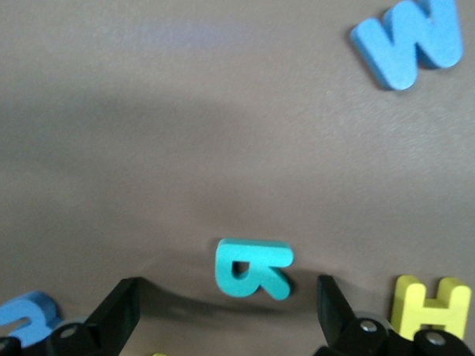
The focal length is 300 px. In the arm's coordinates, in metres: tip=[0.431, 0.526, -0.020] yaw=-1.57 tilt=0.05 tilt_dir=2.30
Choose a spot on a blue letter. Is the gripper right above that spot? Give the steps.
Blue letter: at (422, 31)
Where the gripper would land: (228, 280)
Error right in the picture ≈ 0.081 m
Error up in the picture ≈ 0.120 m
Picture right, in the arm's axes = (cos(yaw), sin(yaw)) = (cos(-1.57), sin(-1.57)) = (0.001, -1.000)
Picture up, in the arm's axes = (-sin(yaw), cos(yaw)) = (1.000, 0.001)
Move = error right * picture right + error up * picture up = 0.081 * (0.001, -1.000) + 0.120 * (1.000, 0.001) = (0.120, -0.081) m
Target = tip + move = (0.431, 0.526) + (0.120, -0.081) = (0.551, 0.445) m
Distance to move = sqrt(0.120^2 + (-0.081)^2) = 0.145 m
Lined up (within 0.02 m)? 0.145 >= 0.02, so no
